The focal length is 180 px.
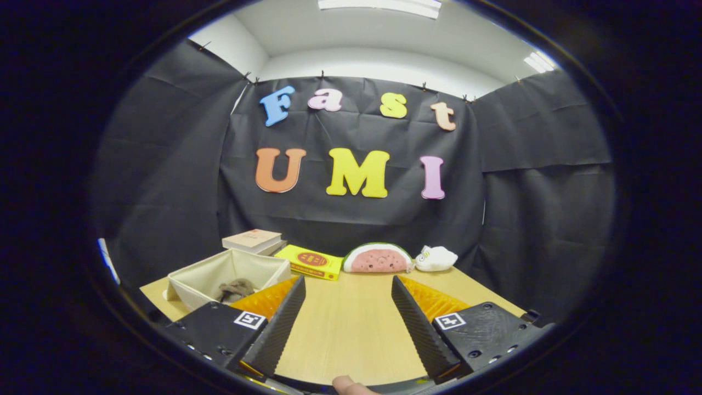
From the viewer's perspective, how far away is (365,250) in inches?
27.61

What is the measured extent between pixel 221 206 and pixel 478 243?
5.715 feet

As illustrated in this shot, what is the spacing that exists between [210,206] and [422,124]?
1547 mm

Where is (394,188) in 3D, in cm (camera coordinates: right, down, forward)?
(22.8, -7.9, 103.7)

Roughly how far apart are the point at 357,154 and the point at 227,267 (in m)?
0.931

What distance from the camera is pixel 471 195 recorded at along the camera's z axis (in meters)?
0.966

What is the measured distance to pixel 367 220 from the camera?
3.341 feet

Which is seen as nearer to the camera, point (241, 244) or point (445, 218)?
point (241, 244)

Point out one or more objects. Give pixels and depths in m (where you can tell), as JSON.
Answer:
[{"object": "white plush", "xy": [435, 258], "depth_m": 0.673}, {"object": "yellow box", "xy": [310, 261], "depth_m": 0.636}, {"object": "bare wooden table", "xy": [351, 334]}, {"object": "watermelon plush", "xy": [377, 258], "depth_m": 0.684}, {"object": "open beige storage box", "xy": [227, 277], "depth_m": 0.360}]

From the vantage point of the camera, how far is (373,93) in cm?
103.6

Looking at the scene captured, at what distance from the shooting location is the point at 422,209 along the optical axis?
102.4 cm

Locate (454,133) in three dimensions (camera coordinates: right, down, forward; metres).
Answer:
(0.691, -0.538, 1.011)

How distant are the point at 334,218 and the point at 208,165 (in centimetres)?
94.4

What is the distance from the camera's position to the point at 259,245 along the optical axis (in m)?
0.609

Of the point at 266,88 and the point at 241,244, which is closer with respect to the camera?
the point at 241,244

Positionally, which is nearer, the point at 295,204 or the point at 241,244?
the point at 241,244

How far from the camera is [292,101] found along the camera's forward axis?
1.016m

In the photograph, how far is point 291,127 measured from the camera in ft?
3.356
